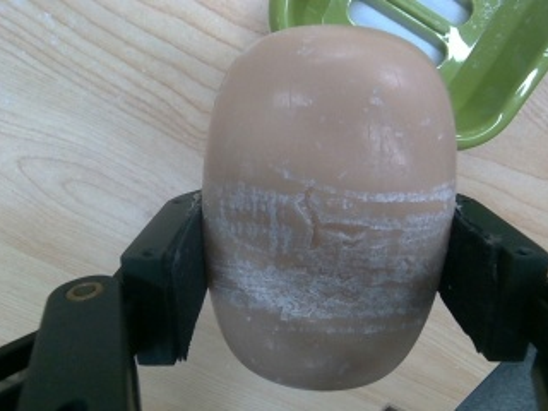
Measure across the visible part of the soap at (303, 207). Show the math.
Actual size ≈ 5.3 cm
Endpoints: (202, 204), (452, 212)
Size in the image = √((452 − 202)² + (212 − 204)²) = 250 px
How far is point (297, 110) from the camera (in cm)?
6.7
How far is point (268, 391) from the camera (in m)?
0.223
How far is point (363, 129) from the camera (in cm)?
6.6
